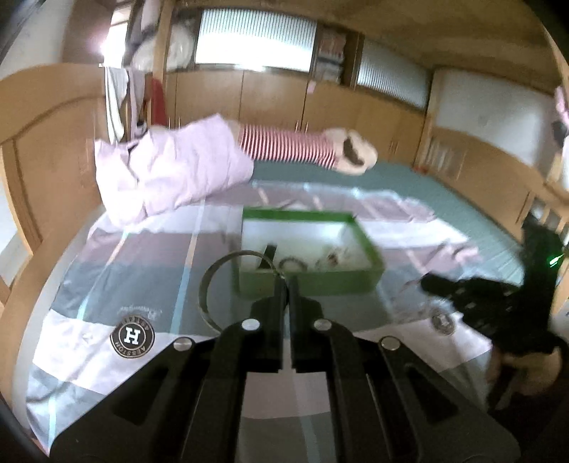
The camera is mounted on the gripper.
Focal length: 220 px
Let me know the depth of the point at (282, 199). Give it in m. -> 0.715
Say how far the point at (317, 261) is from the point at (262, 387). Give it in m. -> 0.299
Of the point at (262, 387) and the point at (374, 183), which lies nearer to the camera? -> point at (262, 387)
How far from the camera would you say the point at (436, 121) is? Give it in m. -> 1.294
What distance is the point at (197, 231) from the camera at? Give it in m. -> 0.516
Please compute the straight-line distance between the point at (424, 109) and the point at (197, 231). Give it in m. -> 1.885
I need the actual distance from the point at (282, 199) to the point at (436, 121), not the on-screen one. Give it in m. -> 1.554
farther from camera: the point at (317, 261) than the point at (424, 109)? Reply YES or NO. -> NO
